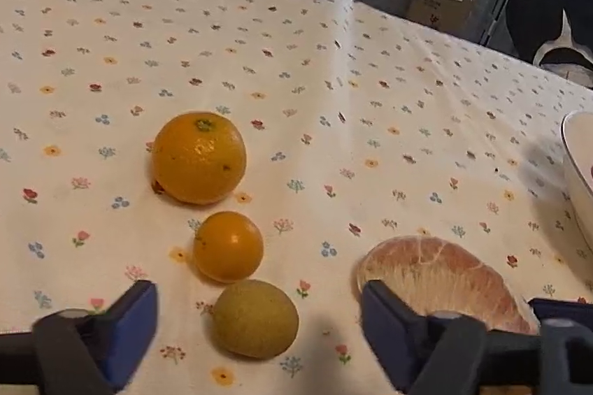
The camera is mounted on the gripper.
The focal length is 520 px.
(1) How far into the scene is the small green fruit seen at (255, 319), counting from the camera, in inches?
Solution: 6.2
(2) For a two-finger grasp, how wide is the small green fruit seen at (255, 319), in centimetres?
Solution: 2.9
